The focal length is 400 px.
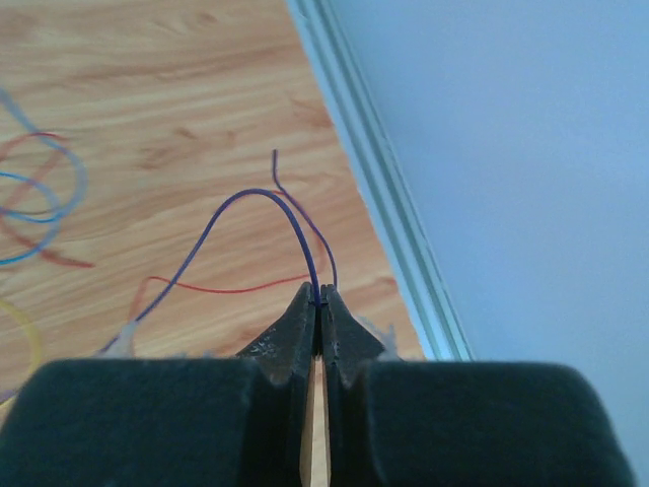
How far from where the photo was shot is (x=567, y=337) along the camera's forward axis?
306 mm

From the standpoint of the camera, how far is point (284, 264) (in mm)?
347

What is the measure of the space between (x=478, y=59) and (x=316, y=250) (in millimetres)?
203

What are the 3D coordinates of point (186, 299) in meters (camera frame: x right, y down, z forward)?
(-0.109, 0.047, 0.317)

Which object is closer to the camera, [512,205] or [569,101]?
[569,101]

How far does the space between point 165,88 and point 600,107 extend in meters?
0.333

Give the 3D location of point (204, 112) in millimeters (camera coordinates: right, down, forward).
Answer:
(-106, -116, 356)

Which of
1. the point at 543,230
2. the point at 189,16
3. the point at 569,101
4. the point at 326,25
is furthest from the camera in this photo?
the point at 326,25

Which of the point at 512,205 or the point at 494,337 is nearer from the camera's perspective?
the point at 512,205

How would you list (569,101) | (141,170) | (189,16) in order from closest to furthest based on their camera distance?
1. (569,101)
2. (141,170)
3. (189,16)

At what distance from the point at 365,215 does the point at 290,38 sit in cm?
19.7

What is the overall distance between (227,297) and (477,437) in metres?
0.312

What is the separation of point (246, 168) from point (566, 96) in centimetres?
25.0

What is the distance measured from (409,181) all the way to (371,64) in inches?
5.20

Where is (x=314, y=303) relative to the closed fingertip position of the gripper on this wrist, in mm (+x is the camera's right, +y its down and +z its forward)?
(4, 0, -28)

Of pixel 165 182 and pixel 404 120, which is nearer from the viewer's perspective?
pixel 165 182

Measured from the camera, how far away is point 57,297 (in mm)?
291

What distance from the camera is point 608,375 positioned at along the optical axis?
0.284m

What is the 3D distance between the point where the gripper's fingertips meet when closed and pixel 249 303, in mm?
193

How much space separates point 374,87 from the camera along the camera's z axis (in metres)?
0.429

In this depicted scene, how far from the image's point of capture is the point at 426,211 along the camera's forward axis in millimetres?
415

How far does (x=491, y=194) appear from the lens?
13.03 inches

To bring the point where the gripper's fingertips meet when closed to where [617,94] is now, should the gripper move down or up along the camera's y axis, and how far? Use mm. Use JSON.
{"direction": "up", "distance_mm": 104}

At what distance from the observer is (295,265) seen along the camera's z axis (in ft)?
1.149

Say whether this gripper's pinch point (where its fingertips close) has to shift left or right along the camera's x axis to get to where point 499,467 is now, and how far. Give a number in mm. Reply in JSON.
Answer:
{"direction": "right", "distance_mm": 20}

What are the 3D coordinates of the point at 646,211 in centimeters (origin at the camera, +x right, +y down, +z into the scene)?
(19.2, -1.7, 23.0)

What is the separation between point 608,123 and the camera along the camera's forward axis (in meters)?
0.234
